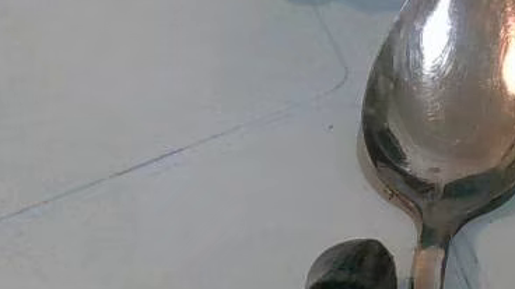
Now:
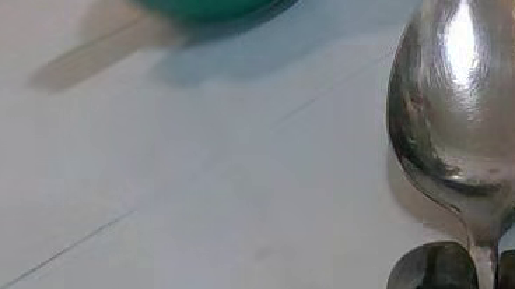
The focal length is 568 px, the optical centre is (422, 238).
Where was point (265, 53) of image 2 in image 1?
out of view
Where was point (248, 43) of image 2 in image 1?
out of view
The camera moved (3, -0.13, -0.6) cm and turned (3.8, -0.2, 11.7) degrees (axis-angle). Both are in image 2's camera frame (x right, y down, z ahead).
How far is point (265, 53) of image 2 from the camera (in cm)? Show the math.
Match in image 1: out of view, so can't triangulate
Depth by eye ≈ 19.5 cm
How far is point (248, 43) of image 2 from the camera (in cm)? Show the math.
Match in image 1: out of view, so can't triangulate
Depth by eye ≈ 20.1 cm
